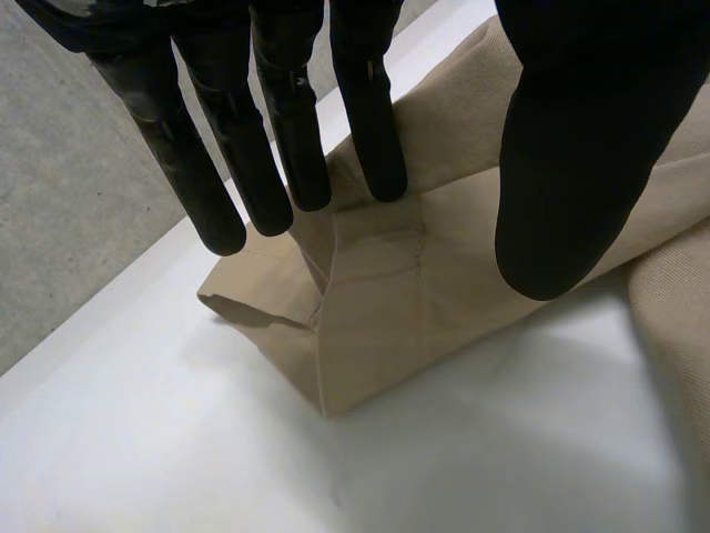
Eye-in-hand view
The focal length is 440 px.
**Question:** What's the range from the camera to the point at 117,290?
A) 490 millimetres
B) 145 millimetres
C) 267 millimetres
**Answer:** A) 490 millimetres

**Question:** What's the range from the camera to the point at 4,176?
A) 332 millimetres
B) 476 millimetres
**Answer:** B) 476 millimetres

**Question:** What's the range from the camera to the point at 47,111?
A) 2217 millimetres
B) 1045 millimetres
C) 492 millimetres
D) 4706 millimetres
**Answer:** C) 492 millimetres

